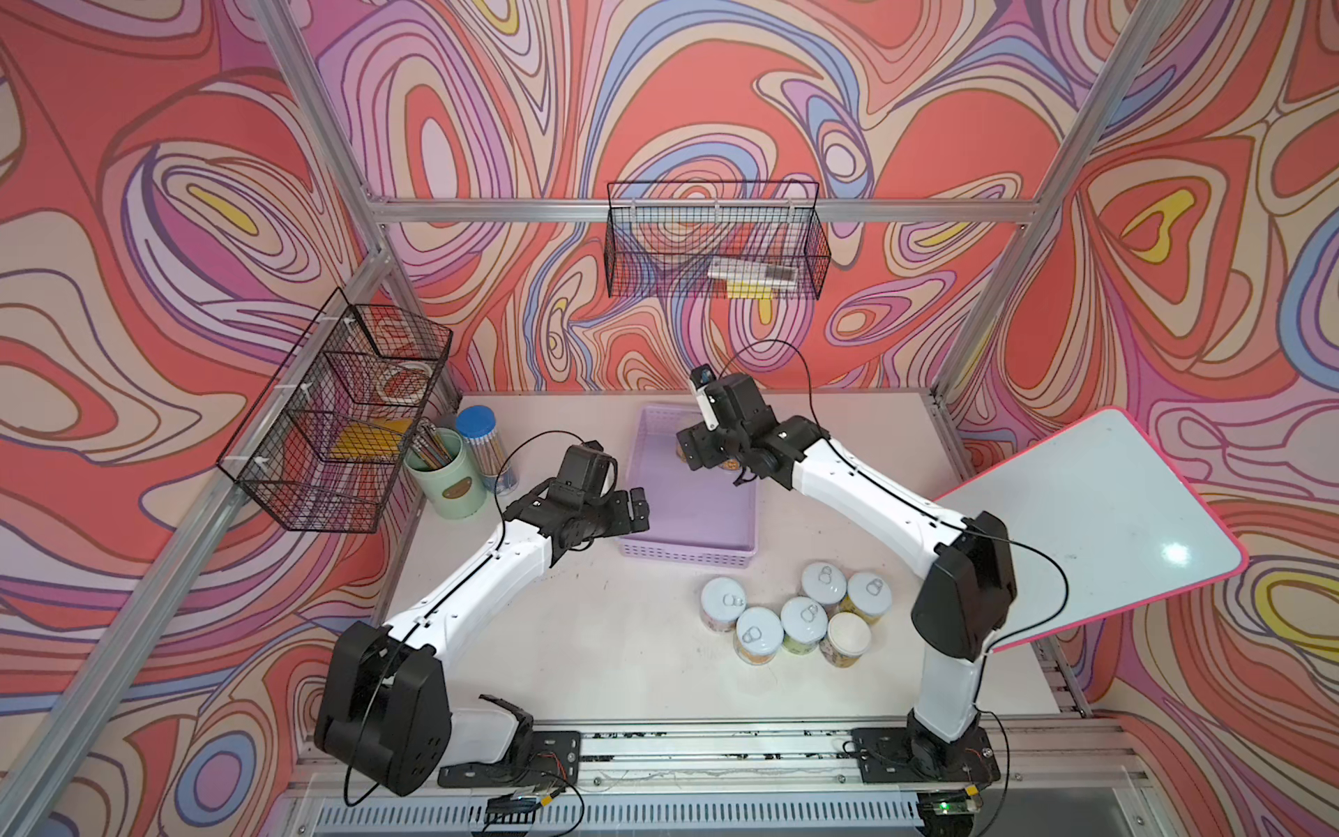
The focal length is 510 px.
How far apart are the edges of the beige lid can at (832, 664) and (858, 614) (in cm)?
8.8
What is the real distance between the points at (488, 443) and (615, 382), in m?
0.40
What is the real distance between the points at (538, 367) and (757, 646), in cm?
78.2
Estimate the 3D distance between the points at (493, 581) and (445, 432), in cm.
54.0
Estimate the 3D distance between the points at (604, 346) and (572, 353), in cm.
8.0
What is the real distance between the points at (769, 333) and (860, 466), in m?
0.64
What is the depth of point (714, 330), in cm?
114.5
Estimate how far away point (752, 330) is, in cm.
114.3
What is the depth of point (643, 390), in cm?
126.6
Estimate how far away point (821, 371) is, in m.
1.23
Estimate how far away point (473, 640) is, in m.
0.49
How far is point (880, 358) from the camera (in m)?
1.21
